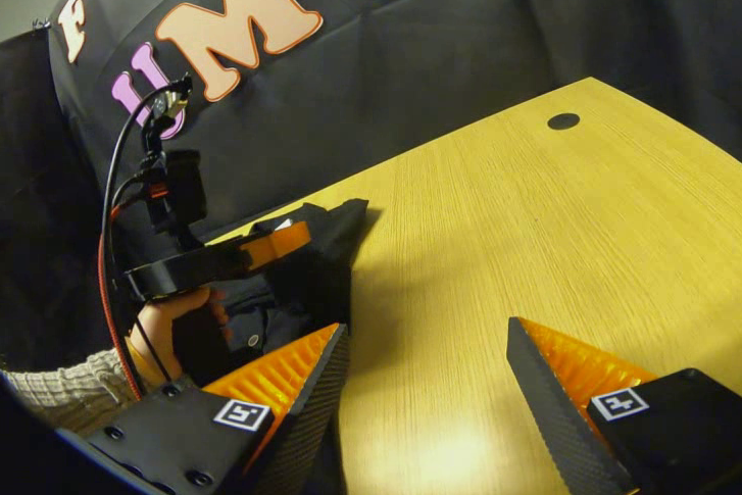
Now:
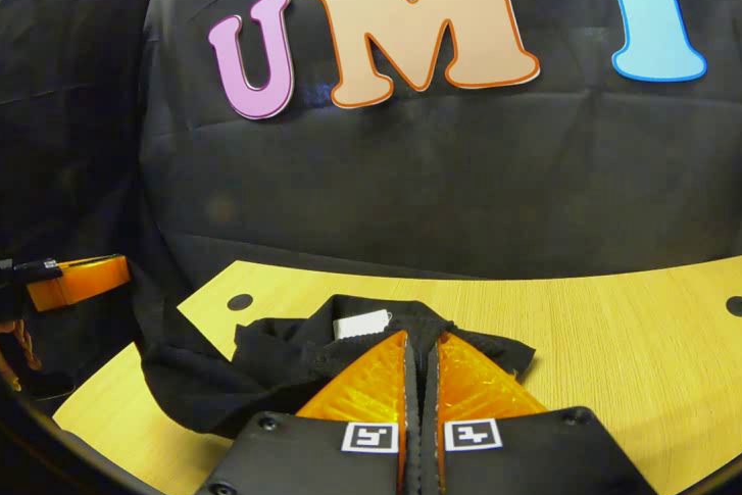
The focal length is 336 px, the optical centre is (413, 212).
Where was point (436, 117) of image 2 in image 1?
[274, 79]
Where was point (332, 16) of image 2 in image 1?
[181, 47]
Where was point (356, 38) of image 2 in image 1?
[202, 54]
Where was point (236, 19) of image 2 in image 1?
[125, 75]
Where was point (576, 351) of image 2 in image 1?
[410, 195]
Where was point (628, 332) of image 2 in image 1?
[451, 164]
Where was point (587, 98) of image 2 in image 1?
[361, 20]
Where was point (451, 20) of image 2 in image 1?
[252, 15]
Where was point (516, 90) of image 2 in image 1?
[314, 37]
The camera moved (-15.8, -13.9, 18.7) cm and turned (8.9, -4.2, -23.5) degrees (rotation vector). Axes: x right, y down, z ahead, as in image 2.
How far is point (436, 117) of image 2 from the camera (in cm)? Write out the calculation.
Same point in image 1: (274, 79)
Lens distortion: too large to triangulate
Estimated depth ≈ 51.5 cm
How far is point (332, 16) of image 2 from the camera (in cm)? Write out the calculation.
Same point in image 1: (181, 47)
Lens distortion: too large to triangulate
Estimated depth ≈ 47.1 cm
